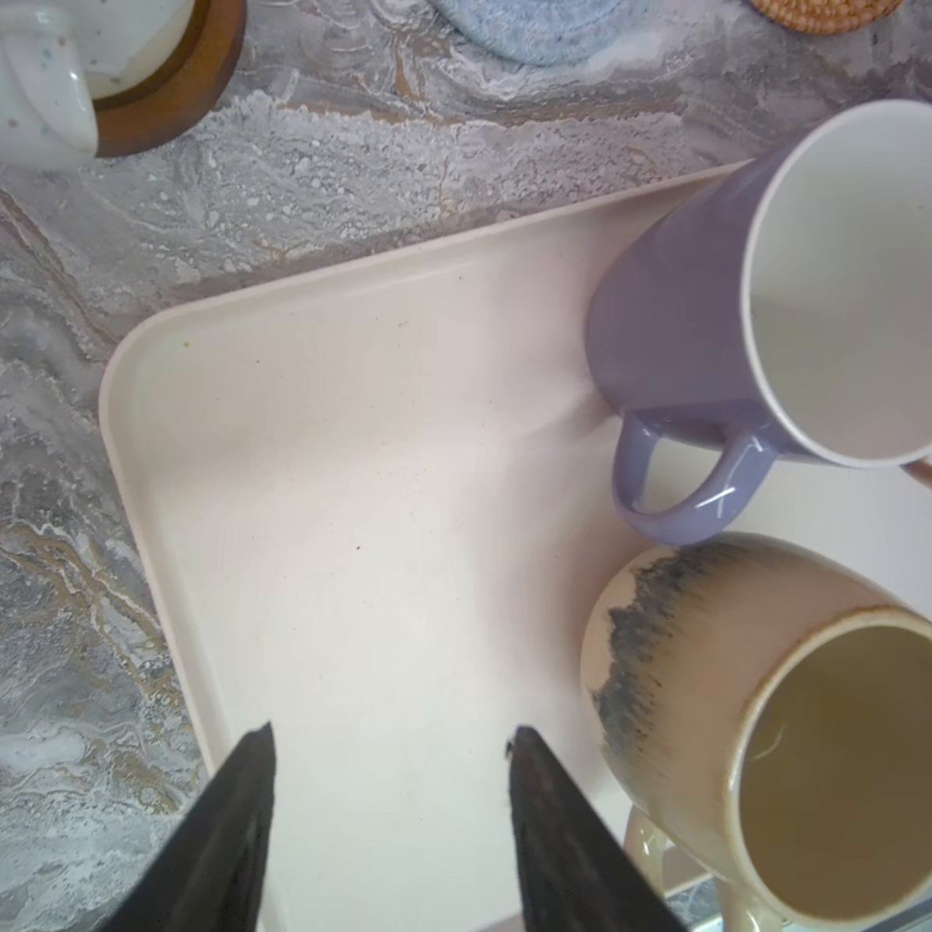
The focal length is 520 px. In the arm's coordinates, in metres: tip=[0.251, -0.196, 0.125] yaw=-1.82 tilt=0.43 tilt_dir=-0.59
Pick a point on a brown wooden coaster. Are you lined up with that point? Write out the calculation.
Brown wooden coaster: pixel (169, 98)
Going straight down, the gripper lands at: (343, 578)
Error right in the image ≈ -0.058 m
Error up in the image ≈ 0.160 m
Image right, in the arm's axes = (cos(yaw), sin(yaw)) = (cos(-1.82), sin(-1.82)) = (-0.247, -0.969)
Image up, in the arm's axes = (-sin(yaw), cos(yaw)) = (0.969, -0.247)
Move = error right * image right + error up * image up = -0.058 * (-0.247, -0.969) + 0.160 * (0.969, -0.247) = (0.169, 0.017) m
Goal = tip + move = (0.251, -0.196) + (0.169, 0.017) = (0.420, -0.179) m
Length of the move = sqrt(0.169^2 + 0.017^2) = 0.170 m
Lined up (within 0.02 m)? 0.170 >= 0.02, so no
